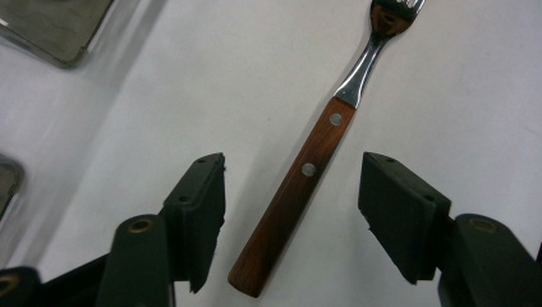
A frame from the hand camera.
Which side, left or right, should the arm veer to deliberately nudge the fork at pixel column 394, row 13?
right
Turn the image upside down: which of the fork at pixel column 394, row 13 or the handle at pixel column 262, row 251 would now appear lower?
the fork
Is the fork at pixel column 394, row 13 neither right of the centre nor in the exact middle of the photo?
no
